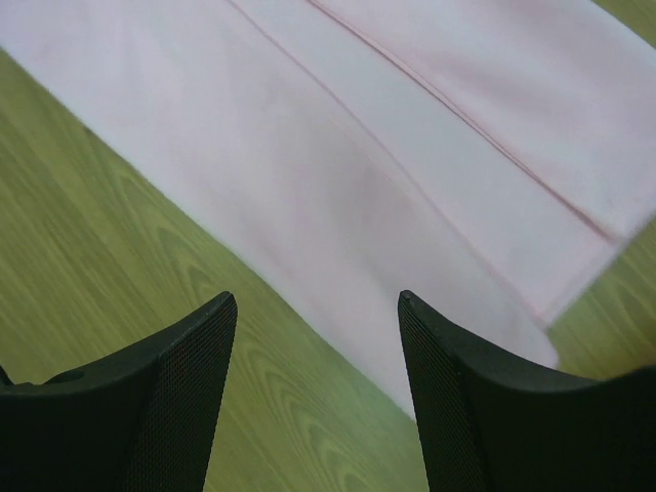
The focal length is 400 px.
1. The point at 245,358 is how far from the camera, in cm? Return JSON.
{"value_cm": 28.0}
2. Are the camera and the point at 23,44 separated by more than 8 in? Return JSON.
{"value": true}
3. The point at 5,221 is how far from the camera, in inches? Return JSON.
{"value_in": 12.1}
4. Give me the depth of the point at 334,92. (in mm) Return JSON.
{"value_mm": 246}
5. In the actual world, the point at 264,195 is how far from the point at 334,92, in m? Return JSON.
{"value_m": 0.077}
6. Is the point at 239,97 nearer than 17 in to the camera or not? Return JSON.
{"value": true}
